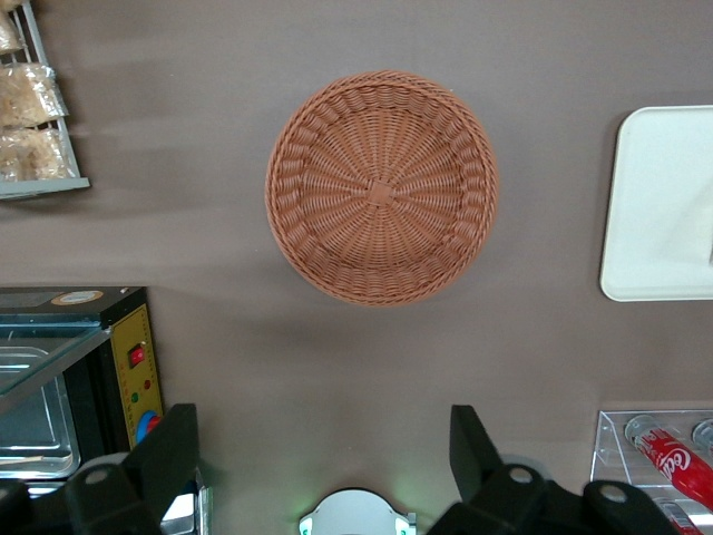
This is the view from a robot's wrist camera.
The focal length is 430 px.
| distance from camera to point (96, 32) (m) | 0.553 |
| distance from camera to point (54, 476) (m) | 0.586 |
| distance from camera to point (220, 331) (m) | 0.657 |
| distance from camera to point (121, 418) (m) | 0.574 |
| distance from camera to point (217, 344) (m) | 0.663 |
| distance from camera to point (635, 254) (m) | 0.612 |
